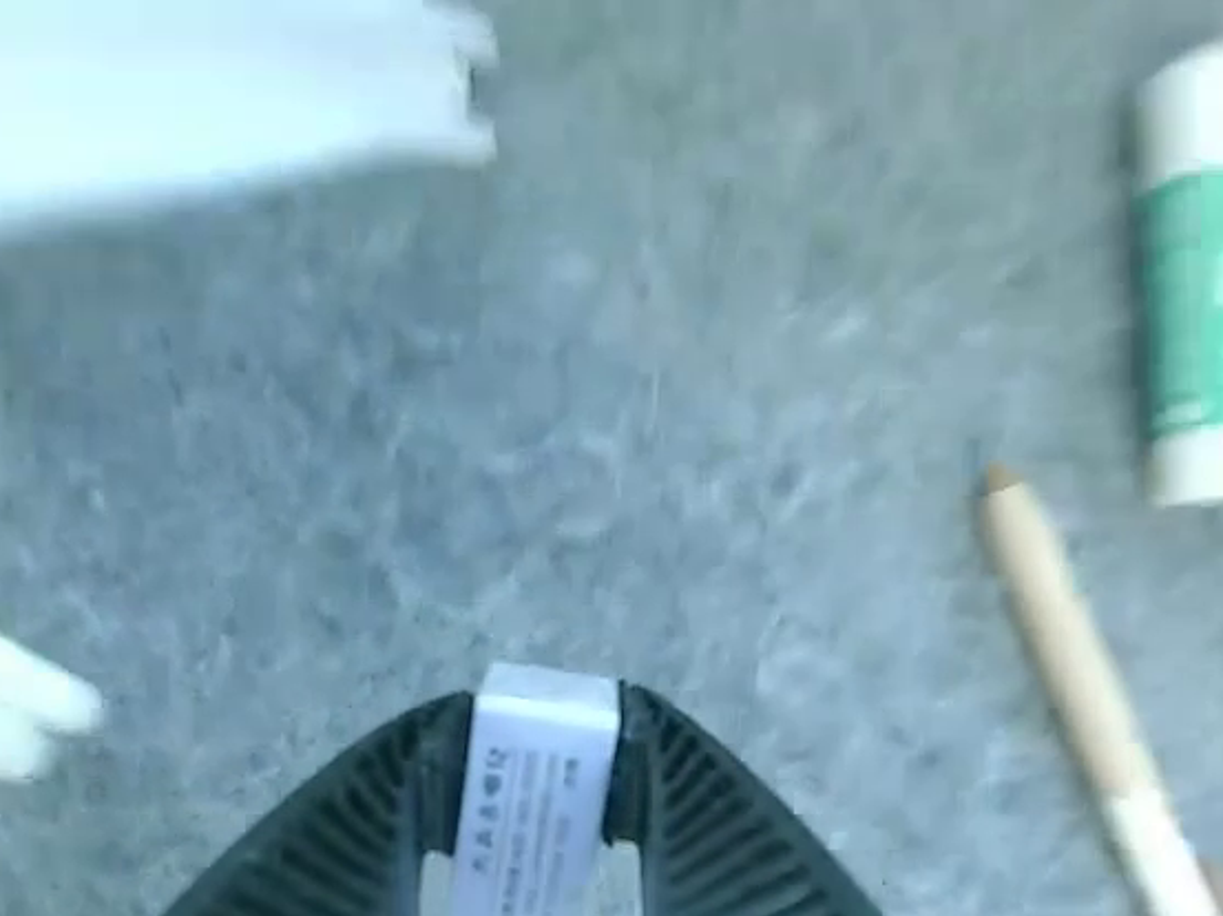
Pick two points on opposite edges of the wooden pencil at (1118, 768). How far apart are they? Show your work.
Real size ≈ 1.3 cm
Opposite edges: (1087, 782), (1150, 755)
Size in the image = √((1150 − 1087)² + (782 − 755)²) = 69 px
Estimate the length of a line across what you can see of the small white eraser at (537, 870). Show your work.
Real size ≈ 1.5 cm
Opposite edges: (455, 858), (586, 878)
Size in the image = √((586 − 455)² + (878 − 858)²) = 133 px
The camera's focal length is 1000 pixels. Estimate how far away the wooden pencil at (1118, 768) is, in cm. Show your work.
Depth = focal length × real size / size in the image = 1000 × 1.3 / 69 = 18.8 cm
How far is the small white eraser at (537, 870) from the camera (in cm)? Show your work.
Depth = focal length × real size / size in the image = 1000 × 1.5 / 133 = 11.3 cm
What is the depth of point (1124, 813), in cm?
19.6
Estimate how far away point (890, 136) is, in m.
0.207
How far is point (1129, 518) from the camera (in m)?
0.204
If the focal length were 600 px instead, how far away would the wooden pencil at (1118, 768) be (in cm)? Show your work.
Depth = focal length × real size / size in the image = 600 × 1.3 / 69 = 11.3 cm
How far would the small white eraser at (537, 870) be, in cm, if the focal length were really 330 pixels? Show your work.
Depth = focal length × real size / size in the image = 330 × 1.5 / 133 = 3.7 cm
